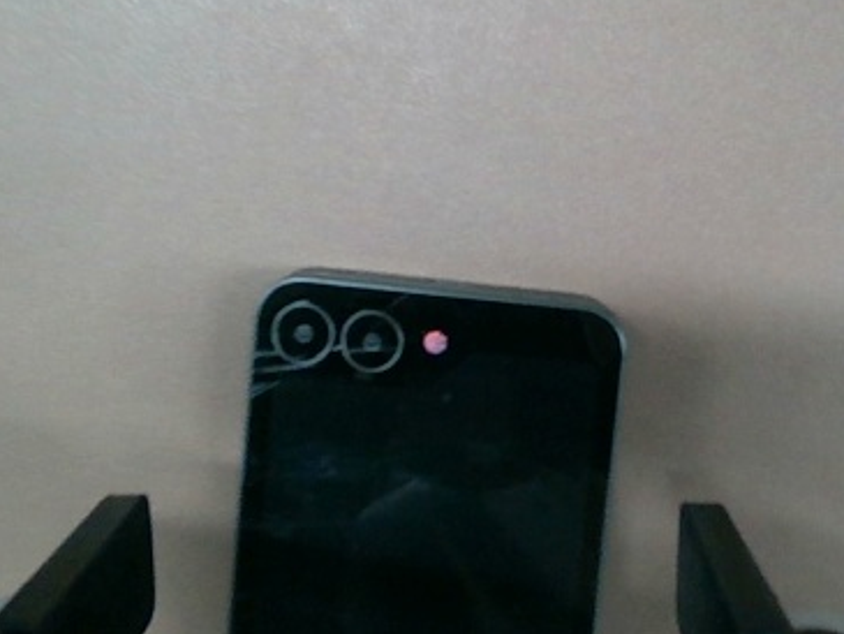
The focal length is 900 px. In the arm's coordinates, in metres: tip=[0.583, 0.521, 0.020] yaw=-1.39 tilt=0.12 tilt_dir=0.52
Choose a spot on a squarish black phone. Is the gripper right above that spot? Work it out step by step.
Squarish black phone: pixel (426, 496)
Spot straight below the gripper: (428, 501)
Error right in the picture ≈ 0.000 m
Error up in the picture ≈ 0.001 m
Picture right, in the arm's axes = (cos(yaw), sin(yaw)) = (cos(-1.39), sin(-1.39)) = (0.180, -0.984)
Picture up, in the arm's axes = (-sin(yaw), cos(yaw)) = (0.984, 0.180)
Move = error right · picture right + error up · picture up = 0.000 · (0.180, -0.984) + 0.001 · (0.984, 0.180) = (0.001, 0.000) m
Goal = tip + move = (0.583, 0.521) + (0.001, 0.000) = (0.584, 0.521) m
Length of the move = √(0.001² + 0.000²) = 0.001 m
Lined up (within 0.02 m)? 0.001 < 0.02, so yes
